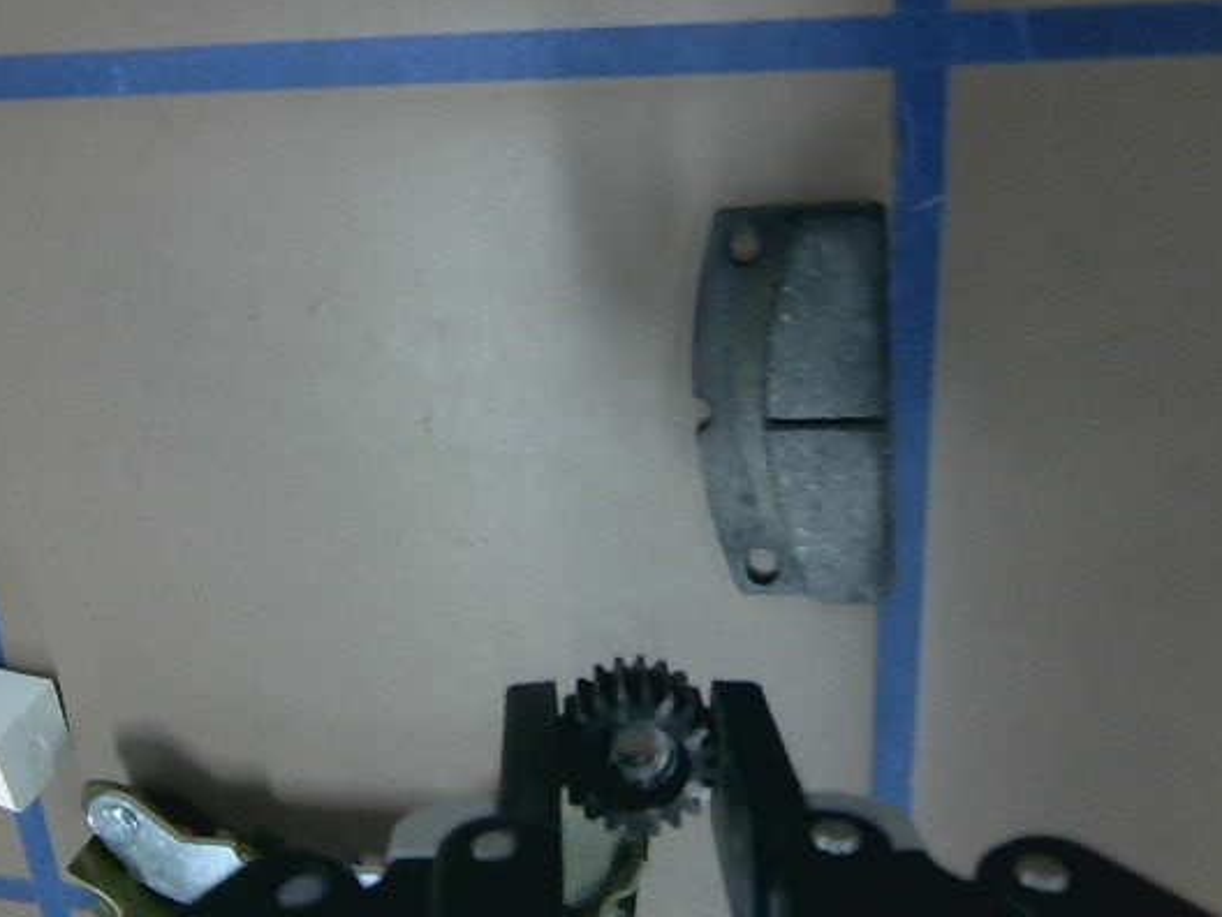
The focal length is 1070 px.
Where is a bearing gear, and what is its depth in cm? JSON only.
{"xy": [639, 753], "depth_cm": 14.0}
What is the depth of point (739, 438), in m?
0.235
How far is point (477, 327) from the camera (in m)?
0.241
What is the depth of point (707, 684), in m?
0.261
